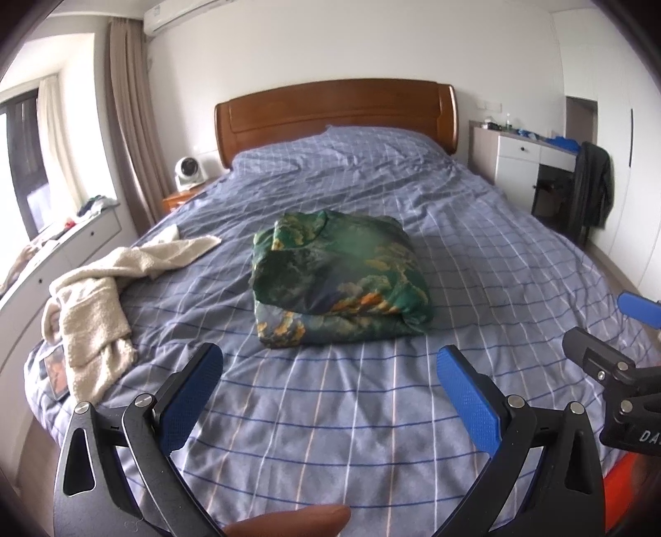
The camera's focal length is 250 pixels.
The actual distance between point x=206, y=123 and point x=316, y=480 is close to 230.3 cm.
The distance from the camera to point x=382, y=271 comes out to 34.1 cm.
From the lens, point x=383, y=439 is about 24.4 cm away.
Of point x=316, y=480 and point x=206, y=123, the one farther from the camera is point x=206, y=123.
The depth of point x=209, y=114 is 164.7 cm.
